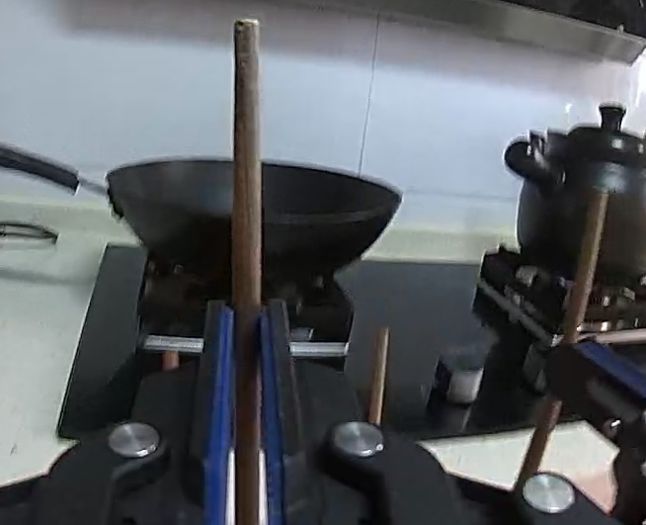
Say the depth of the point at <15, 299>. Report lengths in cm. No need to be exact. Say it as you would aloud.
Sixty-one centimetres
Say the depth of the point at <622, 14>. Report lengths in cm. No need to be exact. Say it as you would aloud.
Eighty-four centimetres
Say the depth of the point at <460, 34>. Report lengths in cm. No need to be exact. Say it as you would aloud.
Ninety-two centimetres
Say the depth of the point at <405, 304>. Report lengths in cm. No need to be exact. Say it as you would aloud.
Seventy-six centimetres
